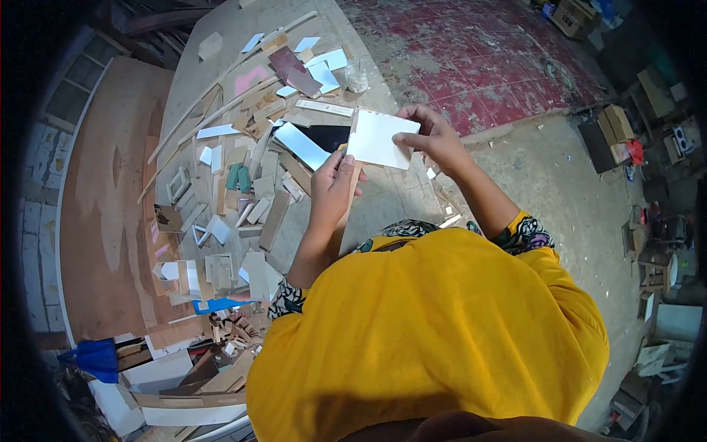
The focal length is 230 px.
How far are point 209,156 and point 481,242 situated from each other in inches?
35.24

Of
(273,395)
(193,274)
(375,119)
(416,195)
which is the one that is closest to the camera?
(273,395)

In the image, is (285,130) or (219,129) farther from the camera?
(219,129)

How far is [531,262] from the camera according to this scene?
0.810ft

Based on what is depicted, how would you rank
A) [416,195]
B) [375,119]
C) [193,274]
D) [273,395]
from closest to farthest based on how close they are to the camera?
[273,395] → [375,119] → [416,195] → [193,274]

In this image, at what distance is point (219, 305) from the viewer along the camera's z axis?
3.779 feet

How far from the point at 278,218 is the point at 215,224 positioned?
0.255 meters

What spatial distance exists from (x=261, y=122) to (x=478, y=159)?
1240 mm

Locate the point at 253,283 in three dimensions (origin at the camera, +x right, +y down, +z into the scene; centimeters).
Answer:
(-34.0, 16.6, 61.4)

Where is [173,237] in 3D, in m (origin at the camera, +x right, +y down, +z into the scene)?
(-0.801, 0.036, 0.690)

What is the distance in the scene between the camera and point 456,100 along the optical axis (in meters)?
1.189

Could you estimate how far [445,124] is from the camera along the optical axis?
28.7 centimetres

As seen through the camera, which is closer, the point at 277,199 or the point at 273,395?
the point at 273,395

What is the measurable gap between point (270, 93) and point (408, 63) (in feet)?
3.602

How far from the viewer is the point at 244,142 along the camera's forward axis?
26.80 inches

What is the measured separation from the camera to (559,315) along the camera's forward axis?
0.142 meters

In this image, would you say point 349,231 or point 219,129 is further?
point 219,129

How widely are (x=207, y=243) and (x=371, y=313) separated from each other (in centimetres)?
72.7

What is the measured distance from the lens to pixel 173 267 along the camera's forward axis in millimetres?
603

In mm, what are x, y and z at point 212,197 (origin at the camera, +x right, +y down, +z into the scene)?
(-548, -111, 670)

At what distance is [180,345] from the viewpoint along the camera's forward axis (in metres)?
0.912

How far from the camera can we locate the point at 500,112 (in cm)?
115.5

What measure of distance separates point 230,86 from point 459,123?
4.088 feet
